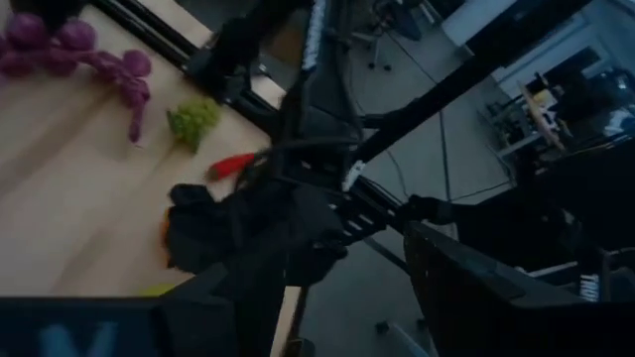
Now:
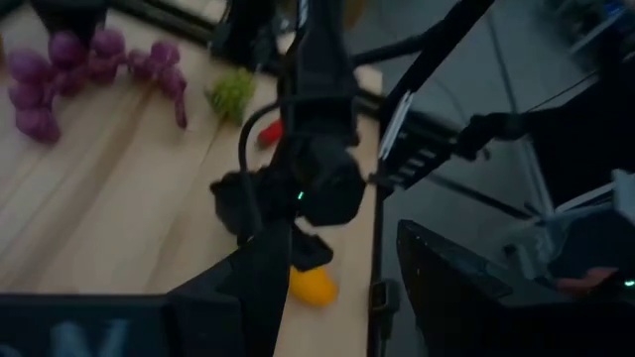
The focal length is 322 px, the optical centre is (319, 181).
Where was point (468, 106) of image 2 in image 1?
[410, 185]
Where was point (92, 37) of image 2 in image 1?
[61, 27]
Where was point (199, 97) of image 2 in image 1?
[160, 115]
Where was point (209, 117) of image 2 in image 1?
[164, 137]
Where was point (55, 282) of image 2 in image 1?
out of view
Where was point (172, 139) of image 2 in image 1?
[117, 150]
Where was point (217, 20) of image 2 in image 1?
[198, 47]
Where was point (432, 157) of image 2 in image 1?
[370, 223]
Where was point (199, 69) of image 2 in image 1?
[166, 88]
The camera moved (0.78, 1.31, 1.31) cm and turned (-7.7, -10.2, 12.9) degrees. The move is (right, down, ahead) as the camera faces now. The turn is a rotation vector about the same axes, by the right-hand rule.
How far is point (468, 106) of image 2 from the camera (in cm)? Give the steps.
Same point in image 1: (410, 185)
Lens distortion: small
Corrected for the turn = (410, 185) rotated by (7.7, 10.2, -12.9) degrees = (470, 111)
Disparity in y = 111 − 106 = 5 px, too small to triangulate
Depth by eye ≈ 271.5 cm
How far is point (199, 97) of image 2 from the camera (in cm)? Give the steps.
Same point in image 1: (160, 115)
Lens distortion: small
Corrected for the turn = (160, 115) rotated by (7.7, 10.2, -12.9) degrees = (208, 105)
Disparity in x = 208 − 199 = 9 px, too small to triangulate
Depth by eye ≈ 61.9 cm
